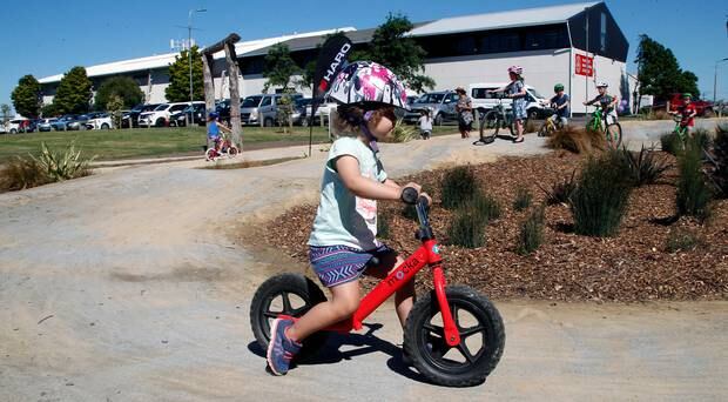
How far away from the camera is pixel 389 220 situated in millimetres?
8180

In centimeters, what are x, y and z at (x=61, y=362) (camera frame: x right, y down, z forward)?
(-174, 93, 438)

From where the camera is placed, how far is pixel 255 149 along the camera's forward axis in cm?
2106

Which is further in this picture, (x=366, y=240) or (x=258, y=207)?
(x=258, y=207)

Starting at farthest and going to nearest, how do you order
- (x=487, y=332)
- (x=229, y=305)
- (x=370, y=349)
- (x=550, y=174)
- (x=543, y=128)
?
(x=543, y=128), (x=550, y=174), (x=229, y=305), (x=370, y=349), (x=487, y=332)

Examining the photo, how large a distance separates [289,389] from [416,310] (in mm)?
776

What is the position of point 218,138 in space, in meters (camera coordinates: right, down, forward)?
(-3.46, -1.50, 18.17)

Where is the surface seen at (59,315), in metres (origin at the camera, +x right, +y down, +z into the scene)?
(-2.13, 0.80, 5.34)

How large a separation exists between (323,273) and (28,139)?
33.9 m

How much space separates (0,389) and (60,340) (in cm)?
87

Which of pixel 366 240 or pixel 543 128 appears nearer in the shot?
pixel 366 240

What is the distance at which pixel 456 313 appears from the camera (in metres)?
3.94

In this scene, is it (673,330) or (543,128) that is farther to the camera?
(543,128)

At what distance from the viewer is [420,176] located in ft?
37.5

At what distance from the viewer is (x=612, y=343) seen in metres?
4.65

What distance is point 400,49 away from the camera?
40.8 meters

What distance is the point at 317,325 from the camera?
13.3 feet

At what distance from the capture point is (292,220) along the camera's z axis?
8.70 m

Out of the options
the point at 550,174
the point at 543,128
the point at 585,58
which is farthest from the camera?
the point at 585,58

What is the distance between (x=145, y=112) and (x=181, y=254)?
46246 mm

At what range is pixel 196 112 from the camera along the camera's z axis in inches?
1930

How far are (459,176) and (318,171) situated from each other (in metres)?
3.49

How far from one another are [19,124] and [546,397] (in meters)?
65.0
